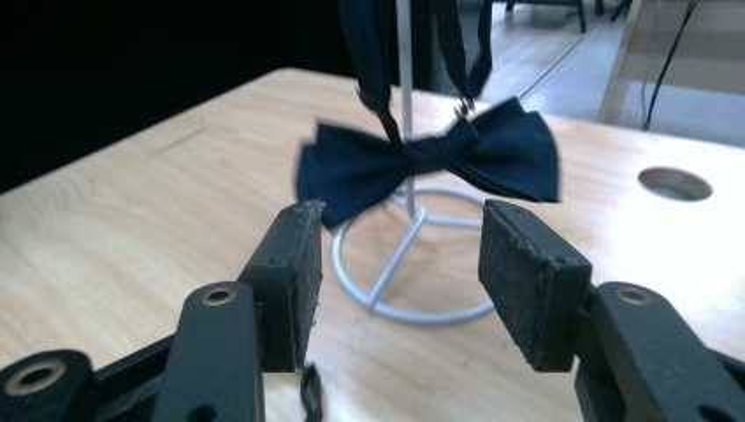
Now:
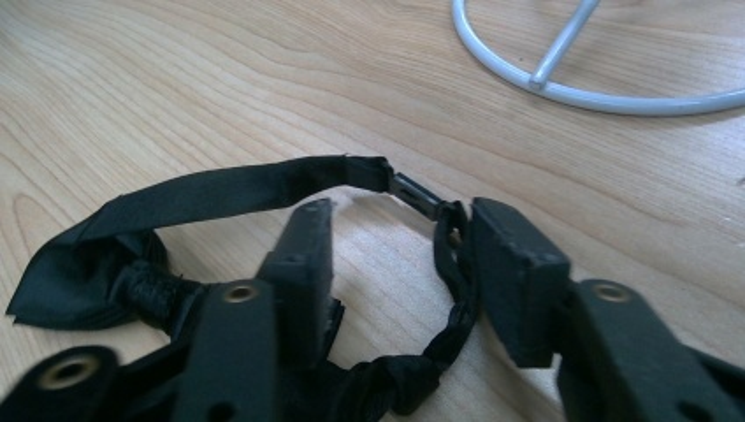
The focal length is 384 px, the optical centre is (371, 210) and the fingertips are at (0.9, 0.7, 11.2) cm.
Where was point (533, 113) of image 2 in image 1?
[368, 322]
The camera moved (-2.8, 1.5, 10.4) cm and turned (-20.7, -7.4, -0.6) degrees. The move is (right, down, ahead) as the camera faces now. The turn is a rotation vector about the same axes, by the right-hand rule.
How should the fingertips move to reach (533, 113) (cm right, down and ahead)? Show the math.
In image 1: (368, 322)
Lens distortion: small
With the camera's turn undone = (368, 322) rotated by (20.7, 7.4, 0.6) degrees = (417, 181)
Shift in x = 417 - 533 = -116 px
Pixels from centre = 417 - 371 = 46 px
Depth = (focal length × move right - pixels from centre × move ahead) / shift = (384 × (-2.8) - 46 × 10.4) / (-116) = (-1075.2 - 478.4) / (-116) = -1553.6 / (-116) = 13.4 cm
Right of the camera = (x - centre x) × depth / focal length = (533 - 371) × 13.4 / 384 = 5.7 cm
Down from the camera = (y - centre y) × depth / focal length = (113 - 210) × 13.4 / 384 = -3.4 cm
Offset = (right, down, depth) - fingertips = (5.7, -3.4, 13.4) - (0.9, 0.7, 11.2) = (4.8, -4.1, 2.2) cm
If I closed now, would that point be between the fingertips? no
